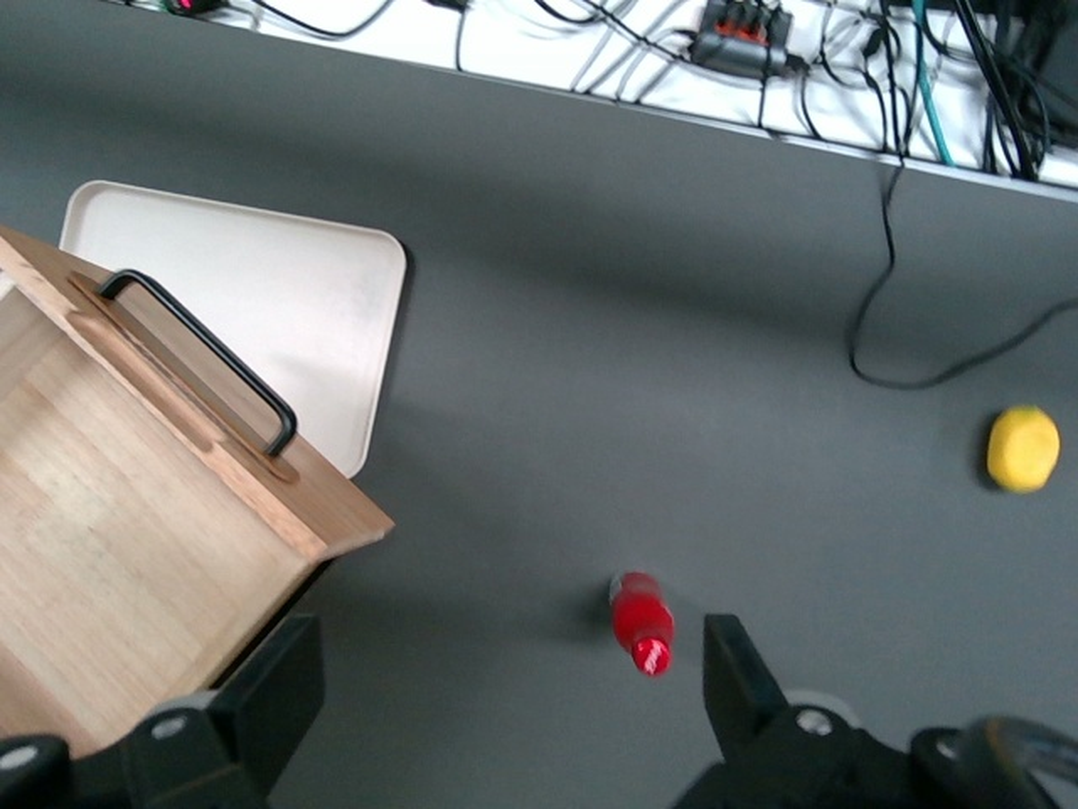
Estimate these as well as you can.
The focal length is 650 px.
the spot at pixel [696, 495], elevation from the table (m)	0.000
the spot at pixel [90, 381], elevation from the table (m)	0.208
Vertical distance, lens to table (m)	0.676
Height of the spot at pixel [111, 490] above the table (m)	0.208
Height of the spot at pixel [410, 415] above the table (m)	0.000
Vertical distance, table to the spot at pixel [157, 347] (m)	0.260
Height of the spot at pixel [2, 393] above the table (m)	0.211
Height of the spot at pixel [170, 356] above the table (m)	0.257
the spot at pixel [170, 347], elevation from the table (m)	0.252
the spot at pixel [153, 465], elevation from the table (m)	0.208
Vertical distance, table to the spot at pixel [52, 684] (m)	0.212
